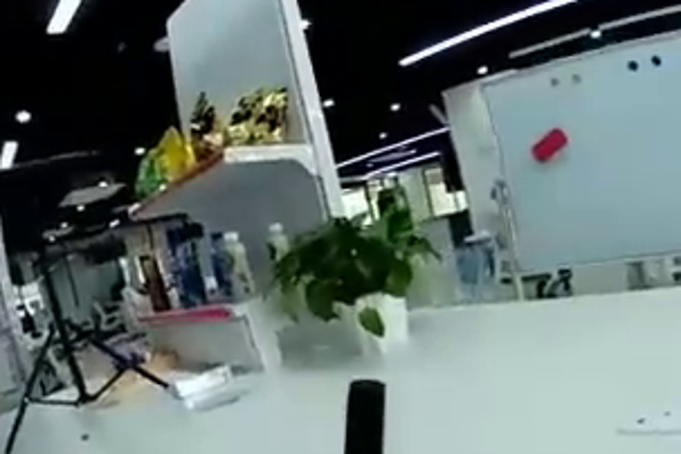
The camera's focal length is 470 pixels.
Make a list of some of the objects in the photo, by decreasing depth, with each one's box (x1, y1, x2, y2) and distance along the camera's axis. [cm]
- white display shelf: [130, 144, 317, 223]; 123.5 cm
- plastic bottle: [223, 231, 254, 301]; 117.8 cm
- green potted plant: [274, 191, 436, 351]; 93.9 cm

